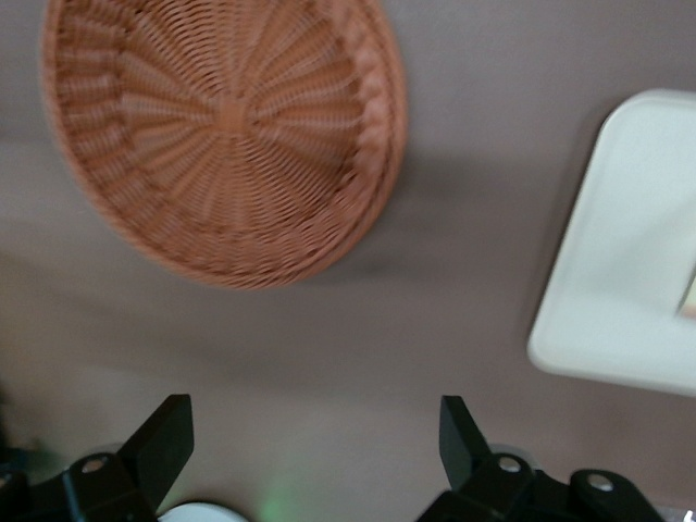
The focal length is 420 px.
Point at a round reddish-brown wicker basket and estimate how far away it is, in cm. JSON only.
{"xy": [231, 129], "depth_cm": 38.0}
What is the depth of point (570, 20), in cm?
32.0
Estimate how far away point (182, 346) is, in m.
0.491
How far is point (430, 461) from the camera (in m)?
0.514
